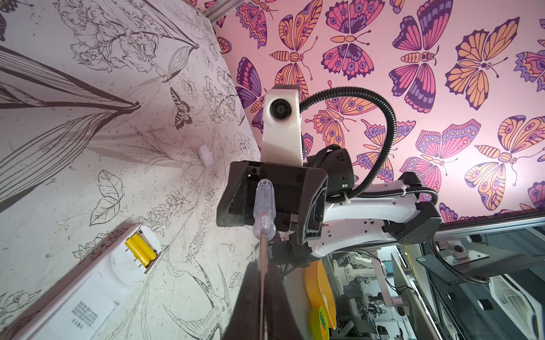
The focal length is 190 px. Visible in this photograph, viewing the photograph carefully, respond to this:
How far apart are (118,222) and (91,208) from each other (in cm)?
3.5

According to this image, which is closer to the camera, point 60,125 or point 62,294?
point 62,294

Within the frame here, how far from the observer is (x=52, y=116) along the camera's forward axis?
218 millimetres

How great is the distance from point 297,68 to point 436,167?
598mm

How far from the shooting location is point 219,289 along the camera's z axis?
14.82 inches

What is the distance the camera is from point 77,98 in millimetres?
246

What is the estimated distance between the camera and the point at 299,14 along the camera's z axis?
66.1 cm

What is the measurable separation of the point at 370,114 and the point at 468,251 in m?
0.586

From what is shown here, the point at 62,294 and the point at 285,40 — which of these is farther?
the point at 285,40

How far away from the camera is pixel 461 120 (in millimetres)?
620

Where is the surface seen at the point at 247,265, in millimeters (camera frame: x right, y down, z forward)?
(-37, 234, 481)

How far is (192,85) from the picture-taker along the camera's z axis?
48.0cm

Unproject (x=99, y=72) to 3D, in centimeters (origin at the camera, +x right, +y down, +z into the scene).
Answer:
(-23.7, -12.8, 28.0)

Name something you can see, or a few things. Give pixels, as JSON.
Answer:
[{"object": "screwdriver", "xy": [264, 203]}]

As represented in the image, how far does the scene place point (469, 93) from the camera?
1.952 ft

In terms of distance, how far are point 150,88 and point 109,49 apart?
0.075 meters

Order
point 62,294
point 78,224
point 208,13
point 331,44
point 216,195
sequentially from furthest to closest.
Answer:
point 208,13 → point 331,44 → point 216,195 → point 78,224 → point 62,294

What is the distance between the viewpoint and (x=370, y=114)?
0.690 metres
